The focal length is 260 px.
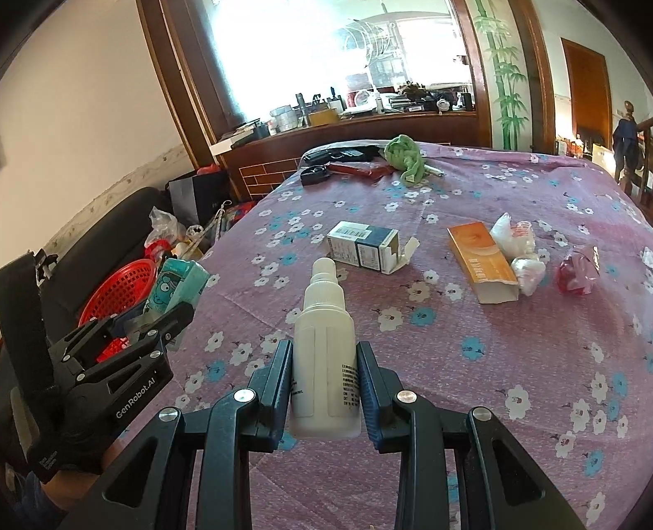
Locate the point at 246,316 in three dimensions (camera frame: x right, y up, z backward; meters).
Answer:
(-0.089, -0.056, -0.266)

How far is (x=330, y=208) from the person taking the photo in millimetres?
426

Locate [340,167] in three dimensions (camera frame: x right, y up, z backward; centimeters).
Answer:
(3.1, 21.4, -52.9)

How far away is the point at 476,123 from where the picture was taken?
0.623 metres

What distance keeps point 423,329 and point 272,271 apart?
0.652ft

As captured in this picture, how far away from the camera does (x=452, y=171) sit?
44.1 centimetres

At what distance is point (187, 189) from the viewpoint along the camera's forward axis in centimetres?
107.1

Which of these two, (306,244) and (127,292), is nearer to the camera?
(306,244)

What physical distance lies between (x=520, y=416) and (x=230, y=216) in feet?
4.008

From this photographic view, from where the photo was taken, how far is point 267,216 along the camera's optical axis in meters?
0.463

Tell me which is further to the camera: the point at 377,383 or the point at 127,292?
the point at 127,292

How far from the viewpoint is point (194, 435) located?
0.191 ft

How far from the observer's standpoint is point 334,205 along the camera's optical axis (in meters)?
0.429

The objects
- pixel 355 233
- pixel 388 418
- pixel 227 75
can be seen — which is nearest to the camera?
pixel 388 418

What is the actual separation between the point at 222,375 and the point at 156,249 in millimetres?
1037

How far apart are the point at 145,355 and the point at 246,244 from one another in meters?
0.298

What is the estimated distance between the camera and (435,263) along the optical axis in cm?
25.9

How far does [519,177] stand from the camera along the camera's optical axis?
0.383 metres

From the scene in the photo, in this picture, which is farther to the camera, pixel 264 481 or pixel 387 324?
pixel 387 324

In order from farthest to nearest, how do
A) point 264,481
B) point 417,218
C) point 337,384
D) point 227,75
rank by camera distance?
1. point 227,75
2. point 417,218
3. point 264,481
4. point 337,384

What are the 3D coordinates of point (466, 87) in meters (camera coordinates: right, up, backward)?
(0.459, 0.594, -0.589)

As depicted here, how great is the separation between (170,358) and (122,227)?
3.803 feet

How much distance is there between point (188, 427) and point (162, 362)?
0.074 metres
